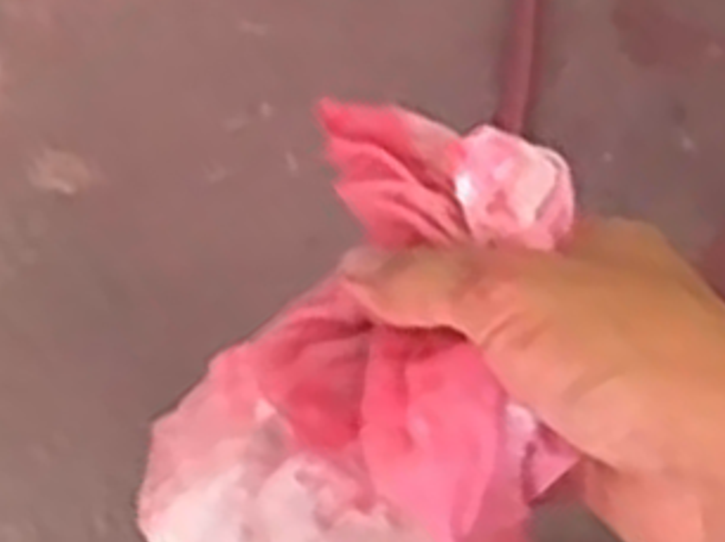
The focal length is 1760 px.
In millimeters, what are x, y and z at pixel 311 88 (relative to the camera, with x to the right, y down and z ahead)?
(-23, -82, 796)

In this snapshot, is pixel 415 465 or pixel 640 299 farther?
pixel 415 465

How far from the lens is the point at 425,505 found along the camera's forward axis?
484mm

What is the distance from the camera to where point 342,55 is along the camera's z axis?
79.9cm

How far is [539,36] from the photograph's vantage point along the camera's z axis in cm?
78.2

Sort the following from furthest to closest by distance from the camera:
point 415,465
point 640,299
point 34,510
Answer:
point 34,510 → point 415,465 → point 640,299

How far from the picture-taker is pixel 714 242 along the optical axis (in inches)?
29.65

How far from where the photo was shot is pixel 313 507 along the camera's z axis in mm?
526

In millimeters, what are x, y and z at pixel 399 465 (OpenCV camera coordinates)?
(10, 53, 486)

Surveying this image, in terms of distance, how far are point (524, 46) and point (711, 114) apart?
8.9 cm

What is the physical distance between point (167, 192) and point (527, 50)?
0.564ft

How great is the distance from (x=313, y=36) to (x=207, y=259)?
0.114 metres

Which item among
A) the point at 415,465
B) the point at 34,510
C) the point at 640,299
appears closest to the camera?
the point at 640,299

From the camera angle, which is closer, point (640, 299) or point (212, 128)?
point (640, 299)

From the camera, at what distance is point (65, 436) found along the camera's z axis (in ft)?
2.515

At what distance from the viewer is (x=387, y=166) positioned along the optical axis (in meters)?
0.525

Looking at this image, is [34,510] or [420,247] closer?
[420,247]

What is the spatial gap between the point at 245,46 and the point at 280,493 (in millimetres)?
330

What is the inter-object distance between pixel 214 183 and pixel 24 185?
8.5cm

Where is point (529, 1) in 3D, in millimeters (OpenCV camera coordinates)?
(75, -123, 791)

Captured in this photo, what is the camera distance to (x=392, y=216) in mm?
514

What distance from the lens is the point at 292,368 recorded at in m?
0.524

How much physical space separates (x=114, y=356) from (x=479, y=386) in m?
0.325
